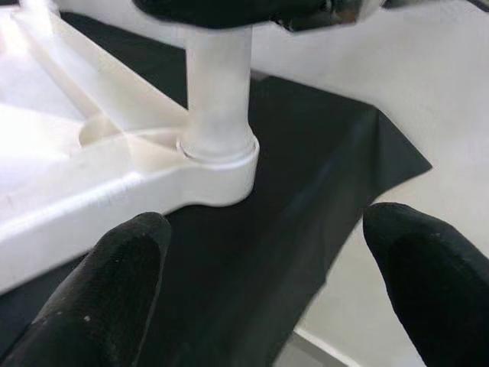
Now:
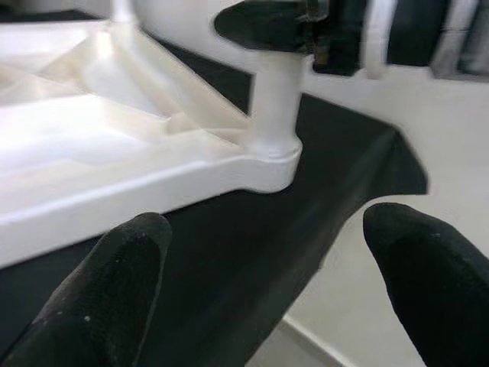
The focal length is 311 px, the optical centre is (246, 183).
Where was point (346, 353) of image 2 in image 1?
[343, 349]
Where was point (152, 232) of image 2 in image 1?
on the gripper
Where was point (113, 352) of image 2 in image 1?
on the gripper
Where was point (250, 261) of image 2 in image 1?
[199, 309]
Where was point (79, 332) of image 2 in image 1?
on the gripper
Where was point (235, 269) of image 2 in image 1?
[177, 326]
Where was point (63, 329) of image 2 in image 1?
on the gripper
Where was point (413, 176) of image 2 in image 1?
[400, 161]
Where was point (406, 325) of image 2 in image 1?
on the gripper
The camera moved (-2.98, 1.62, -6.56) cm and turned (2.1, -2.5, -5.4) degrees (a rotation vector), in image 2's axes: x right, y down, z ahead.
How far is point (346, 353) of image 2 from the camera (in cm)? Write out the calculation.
Match in image 1: (343, 349)
Lens distortion: small
Without the rotation = (343, 349) rotated by (-2.1, 2.5, 5.4) degrees = (343, 376)
Shift in y = 376 - 353 = 23 px
Pixels from centre = 376 - 183 = 193 px
Depth = (focal length * move down - pixels from centre * move ahead) / shift = (311 * 1.62 - 193 * (-6.56)) / 23 = (503.82 - (-1266.08)) / 23 = 1769.9 / 23 = 77.0 cm
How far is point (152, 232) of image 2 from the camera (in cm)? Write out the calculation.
Match in image 1: it moves with the camera, so can't triangulate
Estimated depth: about 8.5 cm
